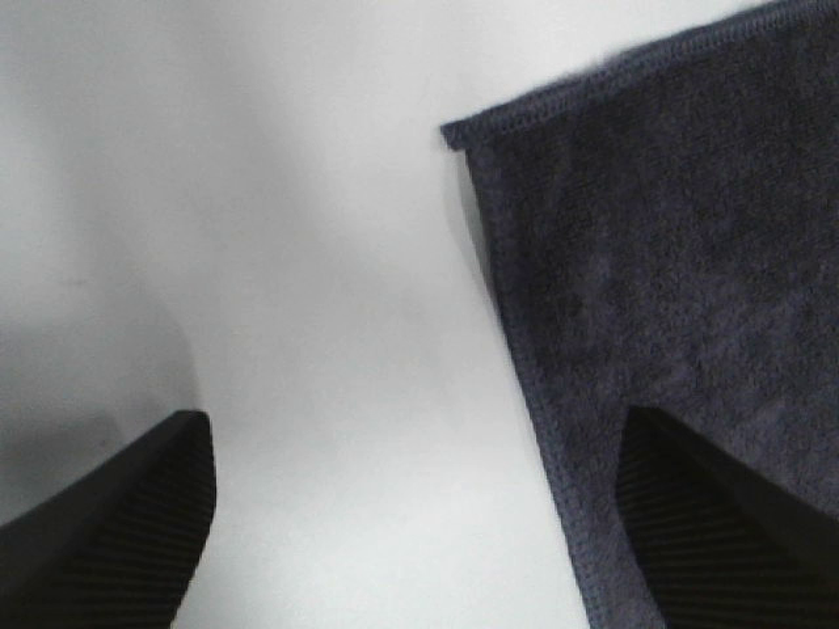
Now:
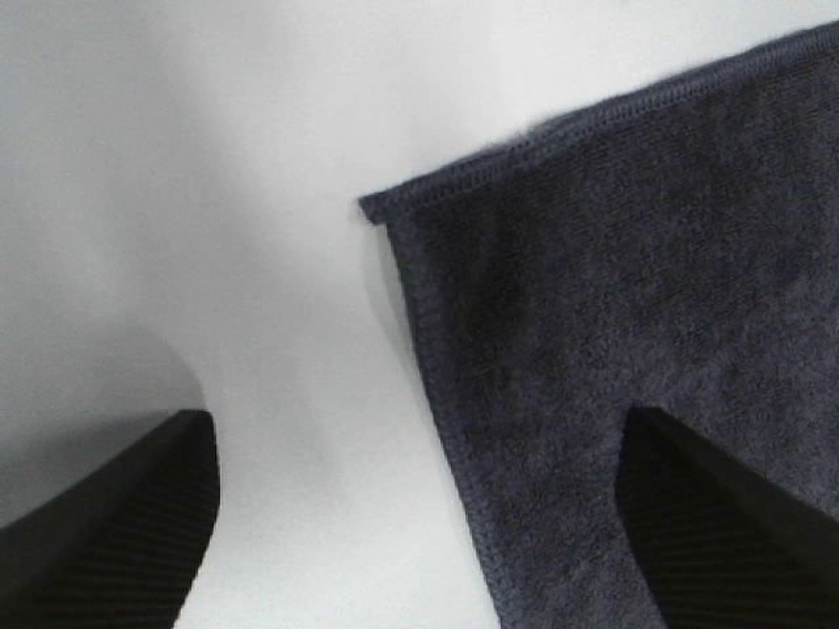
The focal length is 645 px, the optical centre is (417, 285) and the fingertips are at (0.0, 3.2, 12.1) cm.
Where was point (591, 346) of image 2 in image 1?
[662, 278]
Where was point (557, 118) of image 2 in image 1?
[633, 49]
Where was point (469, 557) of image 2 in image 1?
[538, 475]
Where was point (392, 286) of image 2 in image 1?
[470, 211]
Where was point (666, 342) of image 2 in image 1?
[738, 279]
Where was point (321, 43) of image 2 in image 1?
out of view
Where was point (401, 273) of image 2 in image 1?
[479, 198]
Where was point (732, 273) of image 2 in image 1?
[809, 211]
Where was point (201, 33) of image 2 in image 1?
out of view
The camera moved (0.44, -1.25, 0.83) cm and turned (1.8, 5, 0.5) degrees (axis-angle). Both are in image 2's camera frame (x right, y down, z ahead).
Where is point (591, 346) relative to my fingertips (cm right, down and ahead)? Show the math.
Match in image 1: (662, 278)
Lens distortion: small
Corrected for the turn = (662, 278) rotated by (-1.8, -5, -0.5) degrees = (600, 296)
Parallax in y = 296 - 346 = -50 px
Pixels from centre = 296 - 285 = 11 px
Depth = (focal length × move down - pixels from centre × move ahead) / parallax = (645 × (-1.25) - 11 × 0.83) / (-50) = (-806.25 - 9.13) / (-50) = -815.38 / (-50) = 16.3 cm
Right of the camera = (x - centre x) × depth / focal length = (591 - 417) × 16.3 / 645 = 4.4 cm
Down from the camera = (y - centre y) × depth / focal length = (346 - 285) × 16.3 / 645 = 1.5 cm
From the fingertips = (right, down, depth) - fingertips = (4.4, 1.5, 16.3) - (0.0, 3.2, 12.1) = (4.4, -1.7, 4.2) cm
Between the fingers? no
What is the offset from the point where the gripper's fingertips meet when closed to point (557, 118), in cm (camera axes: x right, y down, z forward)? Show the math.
Match in image 1: (633, 49)
Lens distortion: small
Corrected for the turn = (633, 49) rotated by (-1.8, -5, -0.5) degrees = (568, 76)
Parallax in y = 76 - 118 = -42 px
Pixels from centre = 76 - 285 = -209 px
Depth = (focal length × move down - pixels from centre × move ahead) / parallax = (645 × (-1.25) - (-209) × 0.83) / (-42) = (-806.25 - (-173.47)) / (-42) = -632.78 / (-42) = 15.1 cm
Right of the camera = (x - centre x) × depth / focal length = (557 - 417) × 15.1 / 645 = 3.3 cm
Down from the camera = (y - centre y) × depth / focal length = (118 - 285) × 15.1 / 645 = -3.9 cm
From the fingertips = (right, down, depth) - fingertips = (3.3, -3.9, 15.1) - (0.0, 3.2, 12.1) = (3.3, -7.1, 3.0) cm
Between the fingers? no
